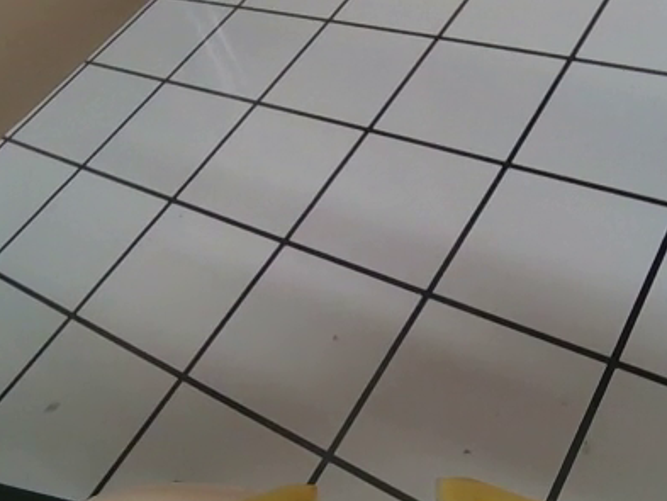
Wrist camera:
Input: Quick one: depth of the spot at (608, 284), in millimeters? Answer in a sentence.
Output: The spot at (608, 284) appears at a camera distance of 330 millimeters.
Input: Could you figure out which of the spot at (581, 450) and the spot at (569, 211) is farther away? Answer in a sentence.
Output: Out of the spot at (581, 450) and the spot at (569, 211), the one further from the camera is the spot at (569, 211).
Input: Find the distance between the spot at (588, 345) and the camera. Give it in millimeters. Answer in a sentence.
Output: The spot at (588, 345) is at a depth of 314 millimeters.
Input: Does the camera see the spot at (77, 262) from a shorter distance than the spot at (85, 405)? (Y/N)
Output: N
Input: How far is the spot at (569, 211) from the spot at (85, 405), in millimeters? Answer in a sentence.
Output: As the crow flies, the spot at (569, 211) to the spot at (85, 405) is 289 millimeters.
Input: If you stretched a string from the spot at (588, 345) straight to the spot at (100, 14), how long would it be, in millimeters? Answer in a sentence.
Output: The segment joining the spot at (588, 345) and the spot at (100, 14) has a length of 594 millimeters.
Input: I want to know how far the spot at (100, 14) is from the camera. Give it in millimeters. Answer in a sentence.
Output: Measured from the camera, the spot at (100, 14) is 694 millimeters away.
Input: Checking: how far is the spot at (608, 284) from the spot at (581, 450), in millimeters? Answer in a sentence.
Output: The actual distance between the spot at (608, 284) and the spot at (581, 450) is close to 89 millimeters.
